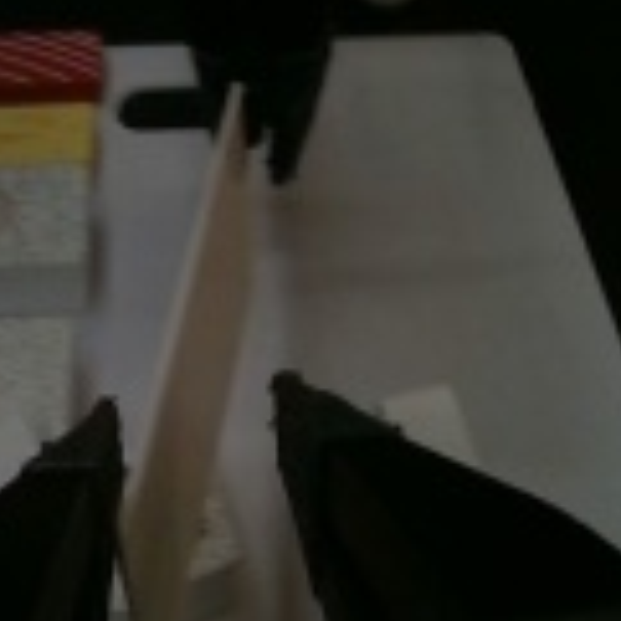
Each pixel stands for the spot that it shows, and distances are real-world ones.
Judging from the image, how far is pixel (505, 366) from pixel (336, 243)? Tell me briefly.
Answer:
Pixel (505, 366) and pixel (336, 243) sit about 6.5 centimeters from each other.
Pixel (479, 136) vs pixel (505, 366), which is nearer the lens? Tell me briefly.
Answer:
Depth-wise, of pixel (479, 136) and pixel (505, 366), the nearer is pixel (505, 366).
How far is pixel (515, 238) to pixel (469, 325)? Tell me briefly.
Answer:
The distance separating pixel (515, 238) and pixel (469, 325) is roughly 3.7 centimeters.
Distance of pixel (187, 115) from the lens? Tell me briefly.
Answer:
The camera sees pixel (187, 115) at a depth of 31.6 centimeters.
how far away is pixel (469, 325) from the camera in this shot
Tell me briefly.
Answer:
The camera sees pixel (469, 325) at a depth of 28.1 centimeters.
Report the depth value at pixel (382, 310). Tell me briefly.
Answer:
The scene depth at pixel (382, 310) is 28.0 centimeters.
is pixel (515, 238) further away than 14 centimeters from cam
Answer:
yes
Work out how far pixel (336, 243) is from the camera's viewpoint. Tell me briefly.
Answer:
In camera coordinates, pixel (336, 243) has a depth of 29.2 centimeters.
